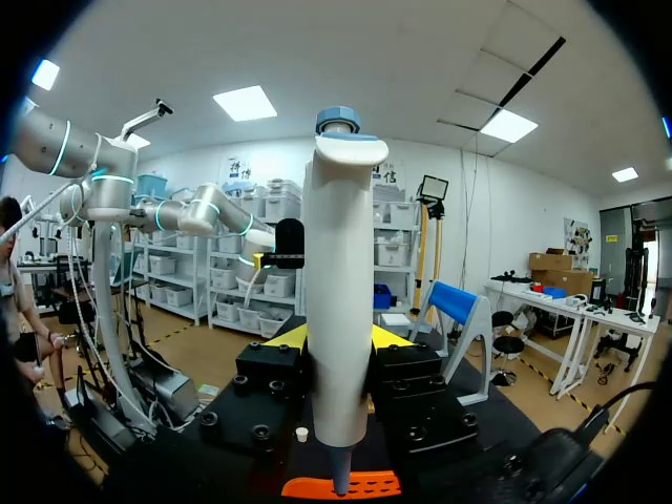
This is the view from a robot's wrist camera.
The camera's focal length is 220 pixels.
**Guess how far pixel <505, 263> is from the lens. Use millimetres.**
2591 mm

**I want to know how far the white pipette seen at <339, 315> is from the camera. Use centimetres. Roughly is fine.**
9 cm

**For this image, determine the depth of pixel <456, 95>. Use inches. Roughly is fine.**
62 in

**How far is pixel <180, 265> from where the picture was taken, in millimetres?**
2842 mm

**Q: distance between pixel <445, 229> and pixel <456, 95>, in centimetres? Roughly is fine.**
168 cm

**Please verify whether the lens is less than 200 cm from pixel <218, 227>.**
No

